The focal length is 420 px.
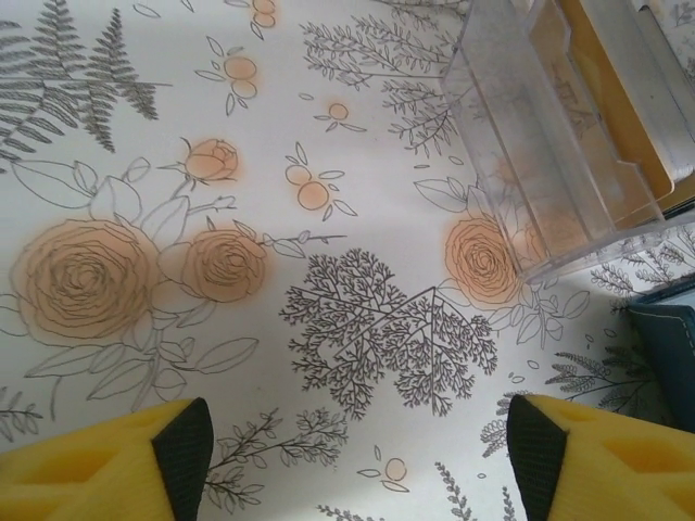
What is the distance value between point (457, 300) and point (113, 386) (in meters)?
0.124

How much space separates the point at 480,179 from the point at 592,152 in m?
0.047

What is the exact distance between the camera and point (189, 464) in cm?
8.4

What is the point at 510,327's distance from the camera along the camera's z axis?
0.174 m

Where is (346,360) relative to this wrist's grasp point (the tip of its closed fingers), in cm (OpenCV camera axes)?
(-0.3, 0.1, 5.5)

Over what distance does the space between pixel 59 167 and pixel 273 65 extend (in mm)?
90

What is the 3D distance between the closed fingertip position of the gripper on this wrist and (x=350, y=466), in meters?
0.055

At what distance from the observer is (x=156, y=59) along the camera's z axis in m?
0.160

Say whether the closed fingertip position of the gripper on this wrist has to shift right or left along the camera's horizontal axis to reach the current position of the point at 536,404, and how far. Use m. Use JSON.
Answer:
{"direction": "right", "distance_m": 0.034}

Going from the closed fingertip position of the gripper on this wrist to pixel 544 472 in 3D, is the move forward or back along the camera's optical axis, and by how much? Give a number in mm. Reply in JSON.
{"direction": "back", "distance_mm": 17}

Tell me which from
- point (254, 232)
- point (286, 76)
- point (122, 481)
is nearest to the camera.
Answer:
point (122, 481)

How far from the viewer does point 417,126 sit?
191 mm

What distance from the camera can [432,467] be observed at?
0.146m

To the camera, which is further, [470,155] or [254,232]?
[470,155]

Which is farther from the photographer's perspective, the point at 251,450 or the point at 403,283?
the point at 403,283

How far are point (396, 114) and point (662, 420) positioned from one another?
0.180 meters

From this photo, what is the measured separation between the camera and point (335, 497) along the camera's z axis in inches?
5.25

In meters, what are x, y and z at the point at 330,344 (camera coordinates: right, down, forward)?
(-0.007, 0.029, 0.148)

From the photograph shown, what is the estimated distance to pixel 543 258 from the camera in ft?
0.586

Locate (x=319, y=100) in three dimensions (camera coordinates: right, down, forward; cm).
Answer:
(-1.3, -6.8, 17.9)

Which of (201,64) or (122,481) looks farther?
(201,64)

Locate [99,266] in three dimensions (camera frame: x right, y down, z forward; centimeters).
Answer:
(-7.9, 0.2, 13.2)

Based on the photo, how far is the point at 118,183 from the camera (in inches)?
5.58

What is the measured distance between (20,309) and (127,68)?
93 millimetres

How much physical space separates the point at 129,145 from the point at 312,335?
0.302 ft

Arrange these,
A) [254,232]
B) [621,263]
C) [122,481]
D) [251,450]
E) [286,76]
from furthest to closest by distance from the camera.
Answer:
[621,263] → [286,76] → [254,232] → [251,450] → [122,481]

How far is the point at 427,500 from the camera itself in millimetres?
142
